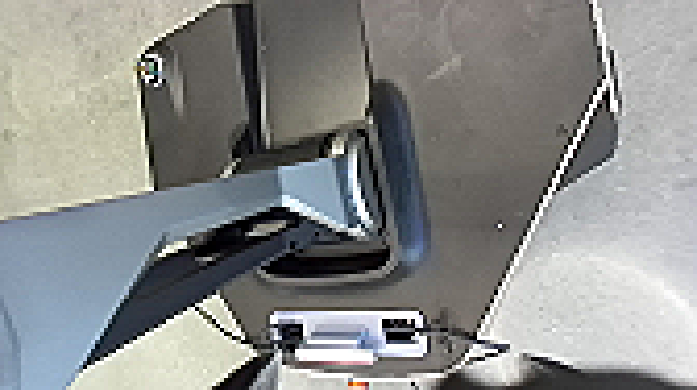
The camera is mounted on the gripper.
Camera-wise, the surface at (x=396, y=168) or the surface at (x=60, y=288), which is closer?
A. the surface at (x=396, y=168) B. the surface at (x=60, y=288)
B. the surface at (x=60, y=288)

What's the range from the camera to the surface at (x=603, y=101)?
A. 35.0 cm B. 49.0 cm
A. 35.0 cm

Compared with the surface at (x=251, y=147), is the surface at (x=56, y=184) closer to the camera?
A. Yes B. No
B. No

